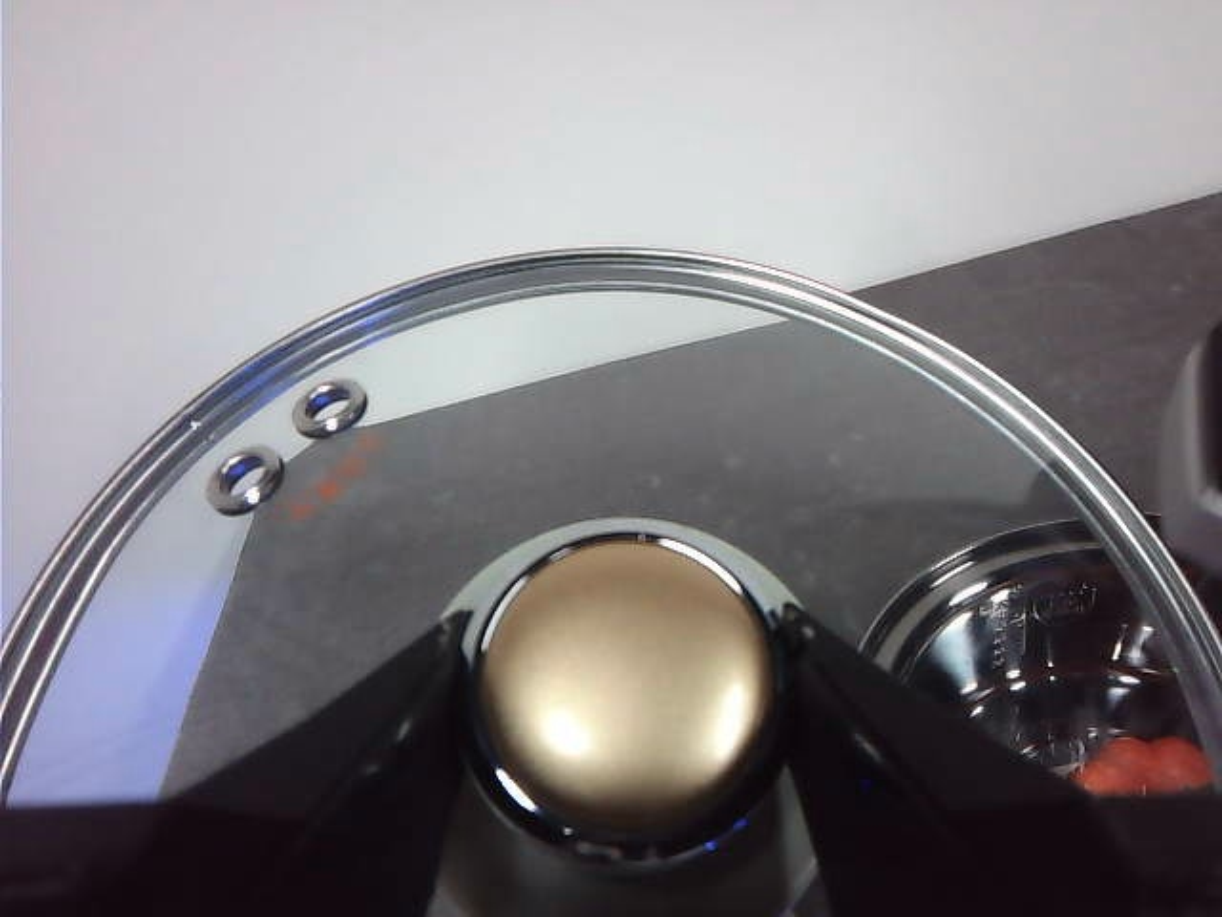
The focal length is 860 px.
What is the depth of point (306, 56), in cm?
66.3
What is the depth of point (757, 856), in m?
0.11
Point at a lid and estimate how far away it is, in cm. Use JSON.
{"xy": [478, 409], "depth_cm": 87.3}
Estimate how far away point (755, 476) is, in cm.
69.4
